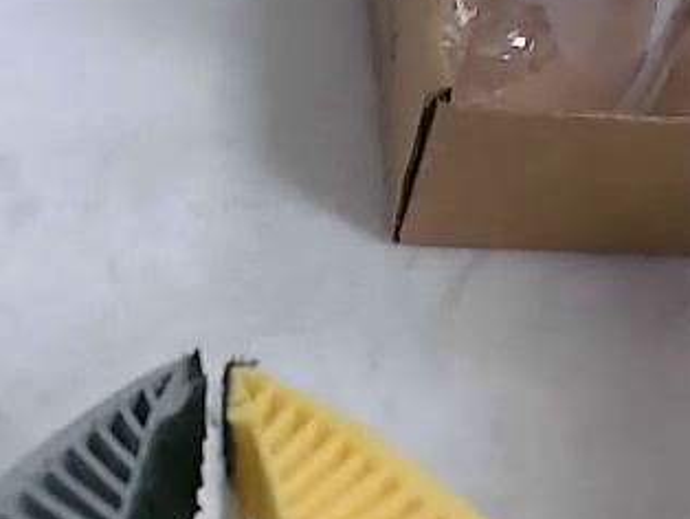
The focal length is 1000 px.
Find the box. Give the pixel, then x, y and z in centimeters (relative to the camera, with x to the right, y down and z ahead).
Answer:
(631, 181), at (7.0, -1.9, 24.9)

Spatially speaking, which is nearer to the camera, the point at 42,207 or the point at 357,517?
the point at 357,517

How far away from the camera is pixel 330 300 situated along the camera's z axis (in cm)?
26.0

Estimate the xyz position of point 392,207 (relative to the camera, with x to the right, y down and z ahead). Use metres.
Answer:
(0.013, -0.014, 0.269)

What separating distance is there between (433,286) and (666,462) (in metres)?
0.067

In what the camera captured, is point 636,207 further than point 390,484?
Yes

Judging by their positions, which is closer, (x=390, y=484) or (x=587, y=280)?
(x=390, y=484)

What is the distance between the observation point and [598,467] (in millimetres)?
239

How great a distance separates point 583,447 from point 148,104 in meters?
0.150

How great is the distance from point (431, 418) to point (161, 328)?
0.229 feet

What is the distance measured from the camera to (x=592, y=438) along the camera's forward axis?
24.3 cm

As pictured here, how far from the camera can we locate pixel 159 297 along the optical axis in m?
0.255

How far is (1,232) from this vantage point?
0.843 feet

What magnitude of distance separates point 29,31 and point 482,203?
0.484 feet

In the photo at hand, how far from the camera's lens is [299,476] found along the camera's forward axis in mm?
119

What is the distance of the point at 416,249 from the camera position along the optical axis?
10.58 inches

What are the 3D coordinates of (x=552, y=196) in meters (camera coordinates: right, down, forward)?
(0.052, -0.016, 0.253)

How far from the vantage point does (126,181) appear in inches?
10.65
